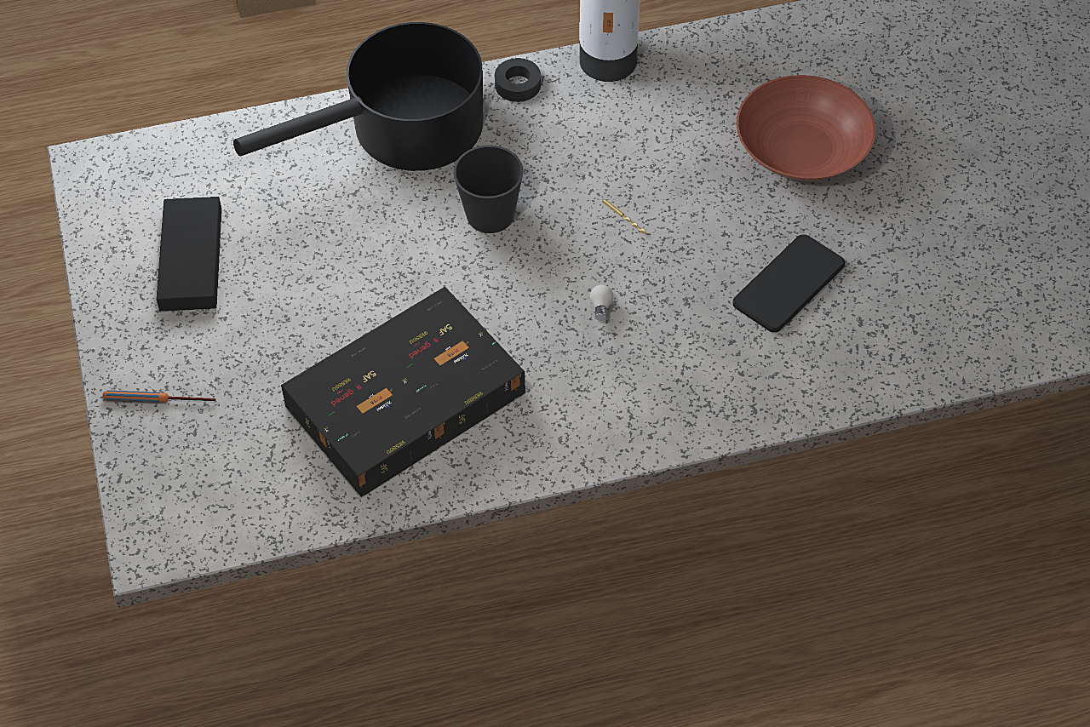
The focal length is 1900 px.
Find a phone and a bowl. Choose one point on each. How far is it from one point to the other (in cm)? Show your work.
Phone: at (788, 283), depth: about 228.3 cm
Bowl: at (806, 127), depth: about 243.3 cm
Offset in the image plane: about 21.0 cm
Depth offset = 243.3 - 228.3 = 15.0 cm
Straight-line distance = sqrt(offset in the image plane^2 + depth offset^2) = sqrt(21.0^2 + 15.0^2) = 25.8 cm
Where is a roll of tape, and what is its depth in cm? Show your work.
Position in the image: (518, 88)
Edge pixels: (495, 80), (540, 80)
Size in the image = 540 - 495 = 45 px
Real size: about 5.8 cm
Distance from the camera = focal length * real size / size in the image = 1900 * 5.8 / 45 = 244.9 cm
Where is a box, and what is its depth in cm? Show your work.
Position in the image: (189, 254)
Edge pixels: (160, 252), (219, 255)
Size in the image = sqrt((219 - 160)^2 + (255 - 252)^2) = 59 px
Real size: about 7.1 cm
Distance from the camera = focal length * real size / size in the image = 1900 * 7.1 / 59 = 228.6 cm
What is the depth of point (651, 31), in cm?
254.0
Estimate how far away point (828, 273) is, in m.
2.29
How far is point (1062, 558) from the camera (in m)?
2.77
